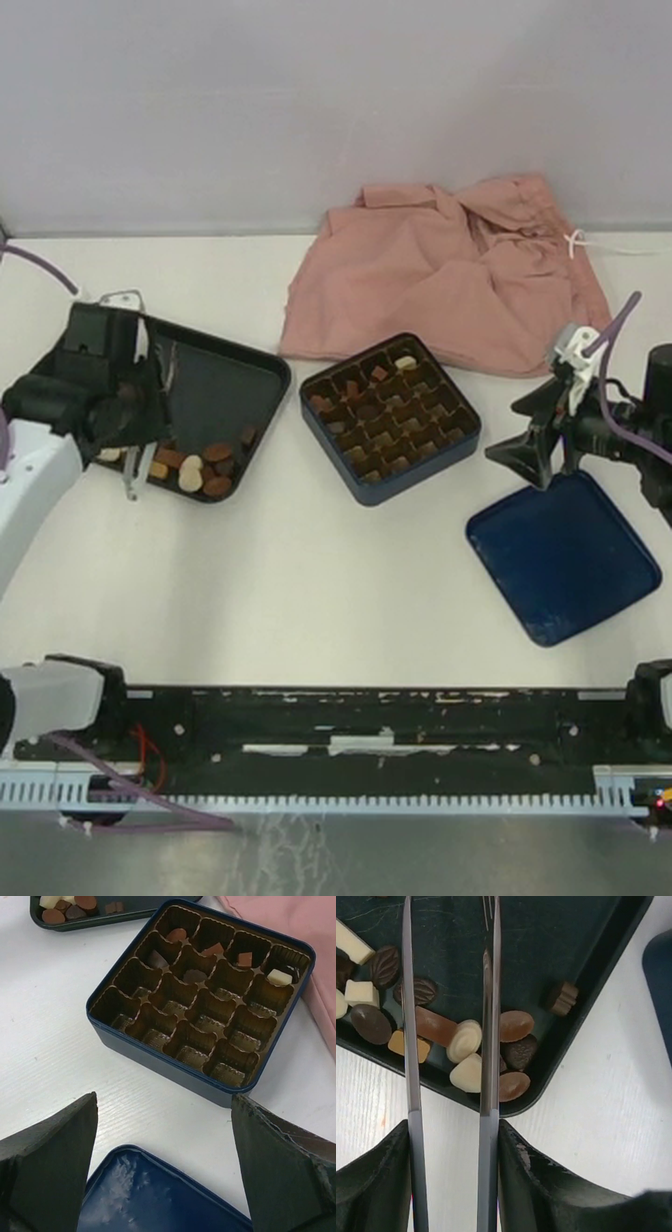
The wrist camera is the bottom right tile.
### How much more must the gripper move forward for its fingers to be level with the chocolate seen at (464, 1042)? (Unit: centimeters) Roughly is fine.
12 centimeters.

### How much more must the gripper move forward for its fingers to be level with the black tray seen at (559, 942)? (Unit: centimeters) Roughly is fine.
18 centimeters.

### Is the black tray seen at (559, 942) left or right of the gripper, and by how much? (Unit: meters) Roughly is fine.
Right: 0.09 meters.

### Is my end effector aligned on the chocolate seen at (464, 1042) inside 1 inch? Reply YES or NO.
NO.

